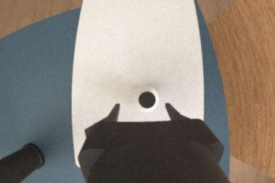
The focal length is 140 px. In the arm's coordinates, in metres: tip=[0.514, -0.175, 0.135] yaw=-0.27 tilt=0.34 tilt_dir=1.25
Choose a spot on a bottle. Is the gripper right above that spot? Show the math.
Bottle: at (145, 99)
Going straight down, the gripper lands at: (139, 101)
Error right in the picture ≈ 0.010 m
Error up in the picture ≈ 0.004 m
Picture right, in the arm's axes = (cos(yaw), sin(yaw)) = (cos(-0.27), sin(-0.27)) = (0.964, -0.267)
Picture up, in the arm's axes = (-sin(yaw), cos(yaw)) = (0.267, 0.964)
Move = error right · picture right + error up · picture up = 0.010 · (0.964, -0.267) + 0.004 · (0.267, 0.964) = (0.011, 0.001) m
New position = tip + move = (0.514, -0.175) + (0.011, 0.001) = (0.525, -0.174) m
Length of the move = √(0.011² + 0.001²) = 0.011 m
Lined up (within 0.02 m)? 0.011 < 0.02, so yes
